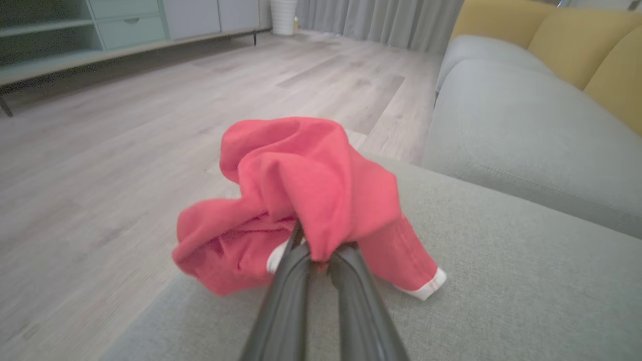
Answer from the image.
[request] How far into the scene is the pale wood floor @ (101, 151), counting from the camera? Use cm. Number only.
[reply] 90.5
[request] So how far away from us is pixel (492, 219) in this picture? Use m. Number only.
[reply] 0.285
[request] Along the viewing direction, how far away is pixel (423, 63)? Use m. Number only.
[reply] 2.545
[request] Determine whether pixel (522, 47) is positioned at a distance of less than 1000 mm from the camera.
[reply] no
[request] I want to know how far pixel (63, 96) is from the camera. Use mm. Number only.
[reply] 1226
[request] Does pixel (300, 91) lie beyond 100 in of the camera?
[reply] no
